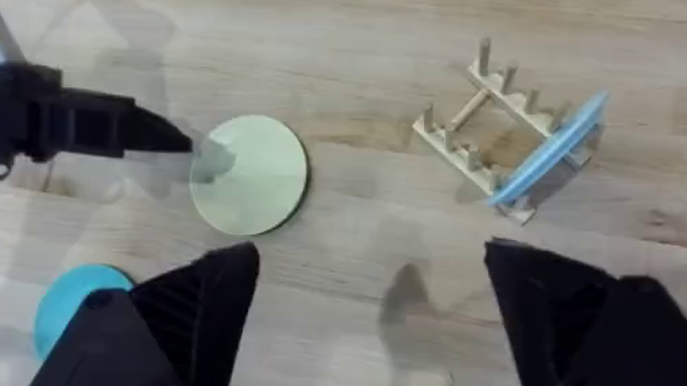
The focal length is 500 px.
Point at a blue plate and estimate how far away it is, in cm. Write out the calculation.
Location: (85, 278)
Endpoints: (34, 332), (113, 267)
Size in the image = sqrt((113 - 34)^2 + (332 - 267)^2) = 102 px
True size ≈ 10.1 cm
Distance from the camera = focal length * true size / size in the image = 500 * 10.1 / 102 = 49.5 cm
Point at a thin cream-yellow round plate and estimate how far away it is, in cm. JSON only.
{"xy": [248, 171], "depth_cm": 47.3}
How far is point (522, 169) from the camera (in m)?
0.32
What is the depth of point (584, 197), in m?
0.41
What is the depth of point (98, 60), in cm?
52.7
